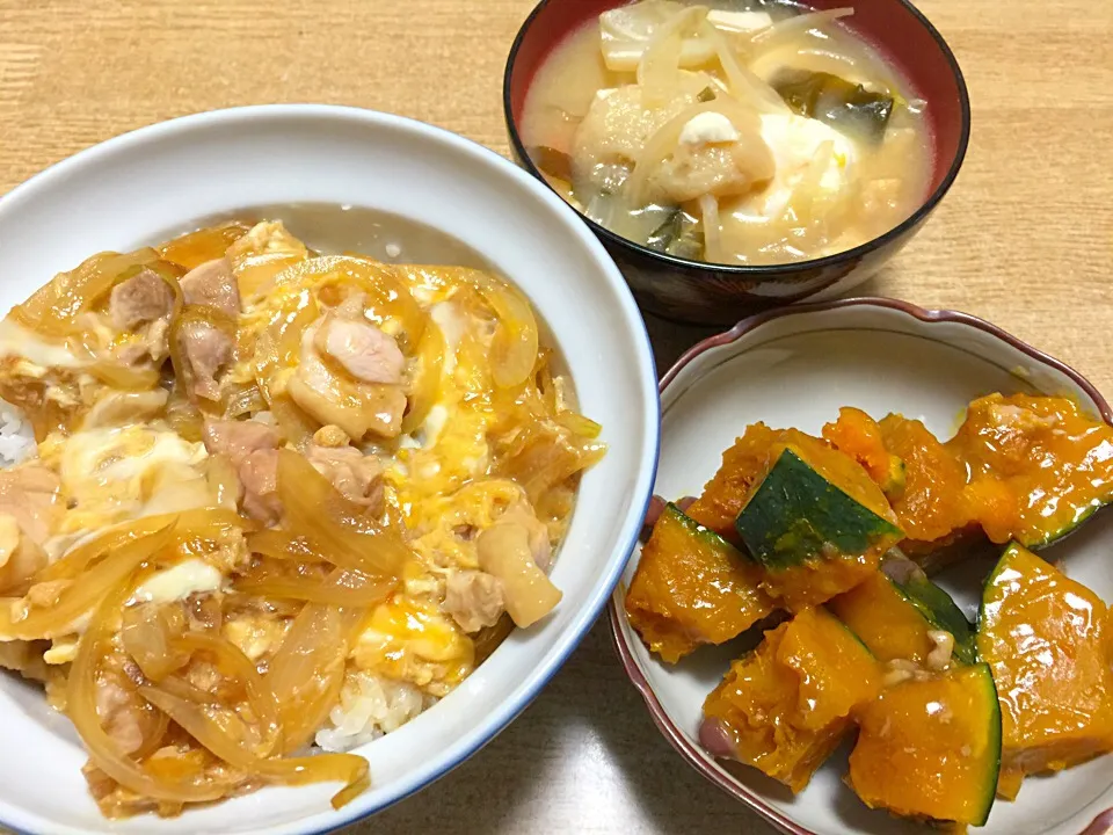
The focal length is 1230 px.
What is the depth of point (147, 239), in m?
0.335
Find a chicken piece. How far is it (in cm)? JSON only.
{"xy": [344, 396], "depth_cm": 30.6}
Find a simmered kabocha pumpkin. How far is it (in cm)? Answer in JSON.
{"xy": [791, 698], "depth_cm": 30.3}
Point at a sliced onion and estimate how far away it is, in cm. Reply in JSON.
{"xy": [92, 721], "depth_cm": 27.2}
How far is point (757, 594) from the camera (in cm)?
32.3
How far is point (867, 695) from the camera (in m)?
0.302
